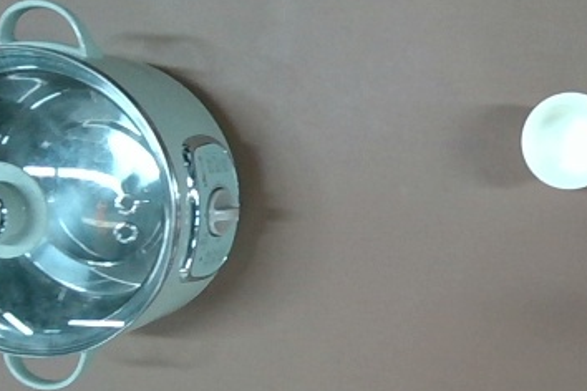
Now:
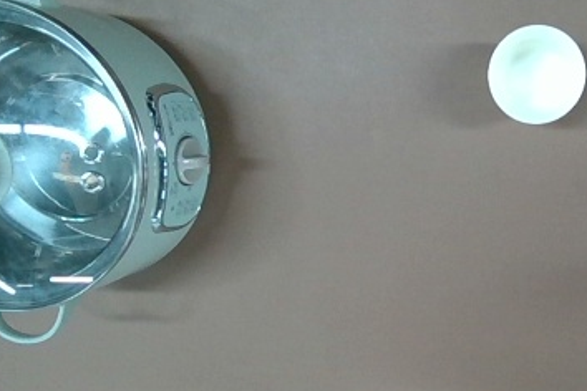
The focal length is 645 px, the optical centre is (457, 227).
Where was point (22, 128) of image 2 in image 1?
[55, 172]
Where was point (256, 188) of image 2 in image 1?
[281, 238]
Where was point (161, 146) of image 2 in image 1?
[194, 195]
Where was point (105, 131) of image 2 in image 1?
[134, 177]
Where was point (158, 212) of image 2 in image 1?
[187, 262]
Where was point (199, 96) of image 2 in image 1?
[231, 147]
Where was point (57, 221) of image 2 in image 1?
[85, 265]
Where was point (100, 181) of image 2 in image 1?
[133, 231]
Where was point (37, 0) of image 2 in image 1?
[83, 51]
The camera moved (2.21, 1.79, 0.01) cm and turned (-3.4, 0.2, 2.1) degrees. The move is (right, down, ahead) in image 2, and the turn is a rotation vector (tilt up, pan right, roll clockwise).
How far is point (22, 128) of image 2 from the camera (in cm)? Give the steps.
In image 1: (55, 172)
Lens distortion: too large to triangulate
Depth by eye ≈ 56.2 cm
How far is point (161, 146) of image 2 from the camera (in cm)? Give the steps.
In image 1: (194, 195)
Lens distortion: small
With the camera's turn undone = (194, 195) rotated by (3.4, -0.2, -2.1) degrees = (189, 166)
Disparity in x = 189 − 161 = 28 px
Pixels from centre = 189 − 457 = -268 px
Depth = (focal length × move right − pixels from centre × move ahead) ÷ disparity = (645 × 2.21 − (-268) × 0.01) ÷ 28 = (1425.45 − (-2.68)) ÷ 28 = 1428.13 ÷ 28 = 51.0 cm
